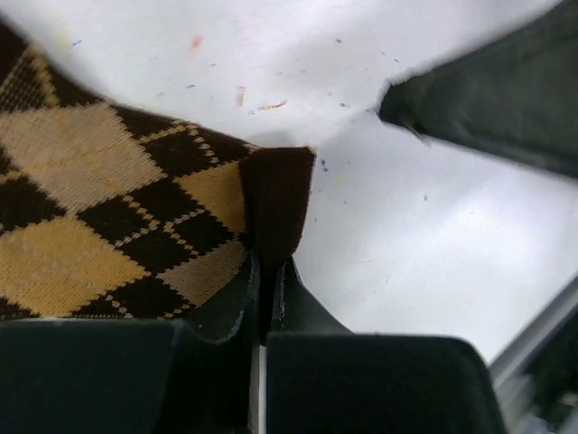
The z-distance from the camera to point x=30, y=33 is 11.8cm.
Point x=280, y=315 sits 8.3cm from the camera.
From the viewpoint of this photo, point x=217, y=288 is 14.4cm away.
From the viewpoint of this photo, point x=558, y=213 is 28.6cm away.
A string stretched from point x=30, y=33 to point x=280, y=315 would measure 12.5cm.
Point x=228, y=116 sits 15.2cm from the camera.
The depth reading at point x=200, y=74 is 14.5cm.
